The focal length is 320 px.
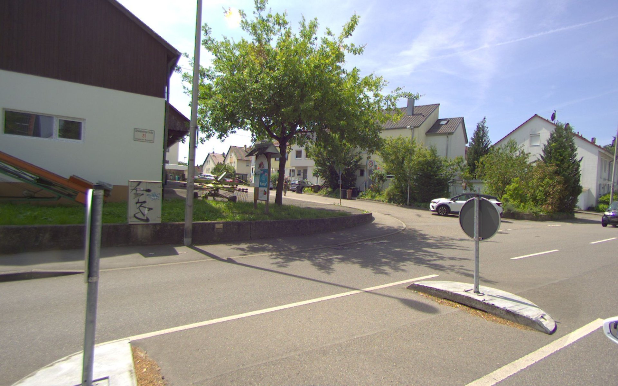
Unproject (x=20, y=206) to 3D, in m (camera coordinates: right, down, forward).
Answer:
(-7.27, 0.28, 7.91)

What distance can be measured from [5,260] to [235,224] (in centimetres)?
471

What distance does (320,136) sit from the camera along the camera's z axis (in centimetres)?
1369

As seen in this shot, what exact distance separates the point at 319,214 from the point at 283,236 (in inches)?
94.0

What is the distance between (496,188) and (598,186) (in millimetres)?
22640

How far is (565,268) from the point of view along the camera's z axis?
6.76 m

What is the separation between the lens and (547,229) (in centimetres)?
1464

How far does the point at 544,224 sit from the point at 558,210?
831 cm

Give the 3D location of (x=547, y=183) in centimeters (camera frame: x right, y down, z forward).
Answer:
(1670, -81, 2241)

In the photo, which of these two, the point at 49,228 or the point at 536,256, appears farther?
the point at 536,256

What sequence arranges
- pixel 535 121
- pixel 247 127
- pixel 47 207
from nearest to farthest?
pixel 47 207
pixel 247 127
pixel 535 121

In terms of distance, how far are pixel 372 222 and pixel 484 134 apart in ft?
108

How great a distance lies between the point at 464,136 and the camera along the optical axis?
3768cm

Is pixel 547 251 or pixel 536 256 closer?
pixel 536 256

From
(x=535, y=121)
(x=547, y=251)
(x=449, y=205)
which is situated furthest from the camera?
(x=535, y=121)

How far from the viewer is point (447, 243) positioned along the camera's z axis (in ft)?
32.6

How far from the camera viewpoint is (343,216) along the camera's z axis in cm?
1258

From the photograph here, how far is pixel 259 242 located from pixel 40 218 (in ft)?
16.4

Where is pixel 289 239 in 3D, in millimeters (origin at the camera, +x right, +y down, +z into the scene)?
(-645, 1251, 9366)

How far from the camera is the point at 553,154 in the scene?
2297 cm

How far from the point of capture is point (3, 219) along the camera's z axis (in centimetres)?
664

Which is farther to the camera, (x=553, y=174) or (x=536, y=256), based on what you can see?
(x=553, y=174)

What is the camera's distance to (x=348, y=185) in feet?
120
